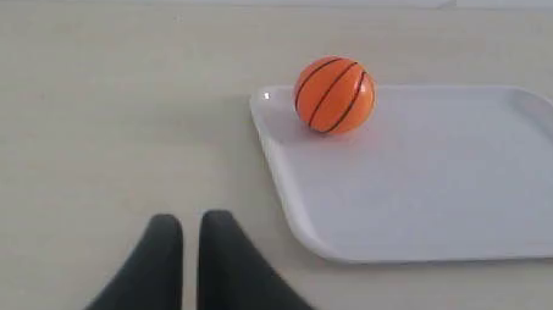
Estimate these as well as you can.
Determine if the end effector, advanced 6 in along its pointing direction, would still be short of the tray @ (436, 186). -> yes
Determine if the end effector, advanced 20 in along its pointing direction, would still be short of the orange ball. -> no
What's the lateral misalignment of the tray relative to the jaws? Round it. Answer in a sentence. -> The sideways correction needed to align the end effector with the tray is 7 in to the right.
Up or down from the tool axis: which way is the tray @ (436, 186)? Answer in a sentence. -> For pointing at the tray @ (436, 186), the required vertical shift in the gripper's frame is down.
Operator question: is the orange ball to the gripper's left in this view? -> no
